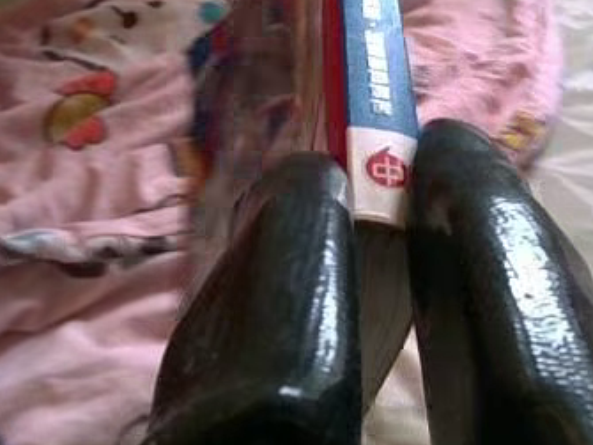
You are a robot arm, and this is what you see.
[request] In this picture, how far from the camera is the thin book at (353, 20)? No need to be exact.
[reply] 11 centimeters
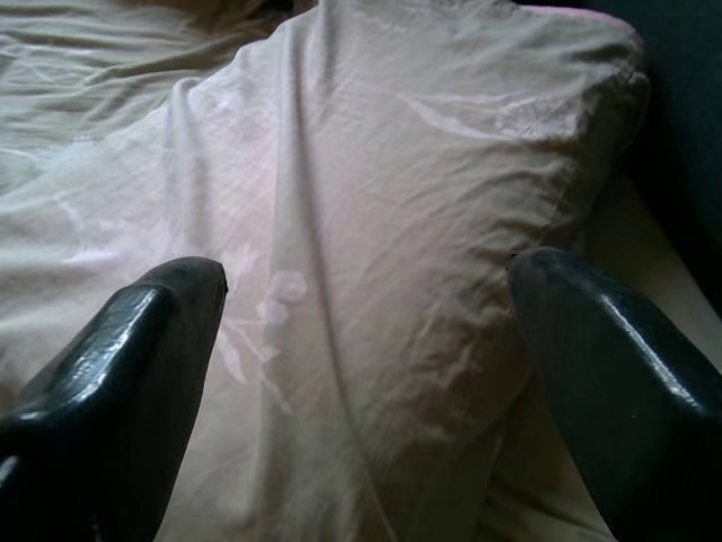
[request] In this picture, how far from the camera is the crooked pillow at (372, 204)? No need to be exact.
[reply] 29 centimeters
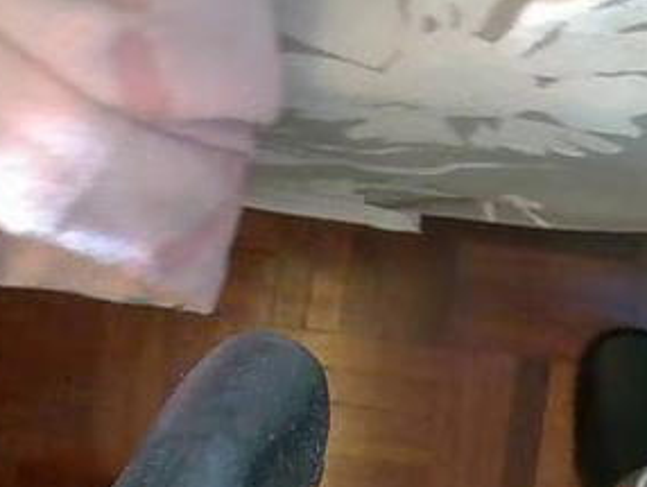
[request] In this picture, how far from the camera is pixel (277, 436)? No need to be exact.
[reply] 8 centimeters
